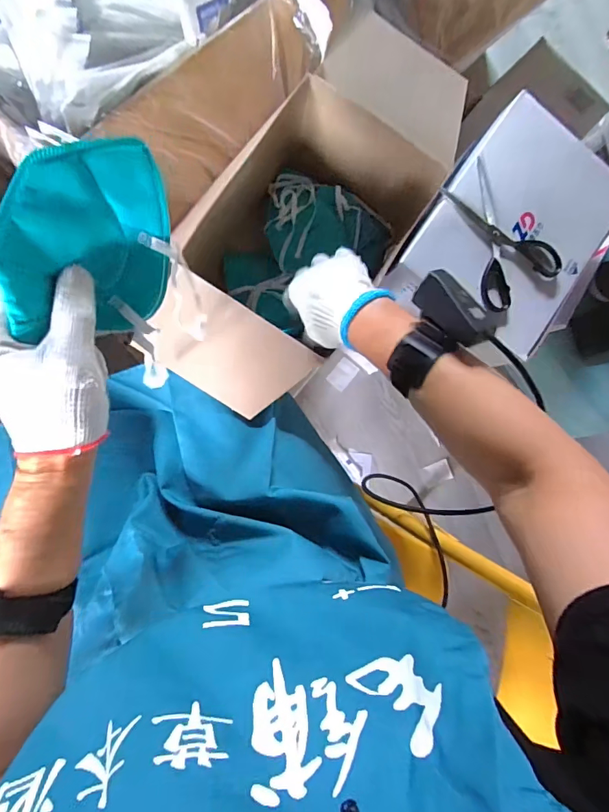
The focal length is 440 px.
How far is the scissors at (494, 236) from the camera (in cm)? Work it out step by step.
Opposite edges: (476, 160), (562, 266)
Physical size across the view ≈ 15.7 cm
Size in the image = √((562 − 476)² + (266 − 160)²) = 136 px
Distance = focal length × physical size ÷ size in the image = 440 × 15.7 ÷ 136 = 50.8 cm
